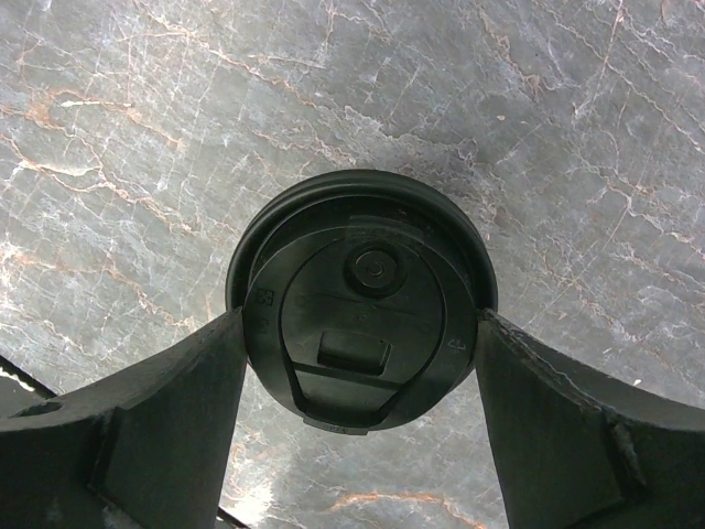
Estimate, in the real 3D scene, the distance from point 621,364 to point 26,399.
367 millimetres
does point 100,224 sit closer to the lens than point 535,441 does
no
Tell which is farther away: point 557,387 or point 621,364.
point 621,364
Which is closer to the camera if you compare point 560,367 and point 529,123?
point 560,367
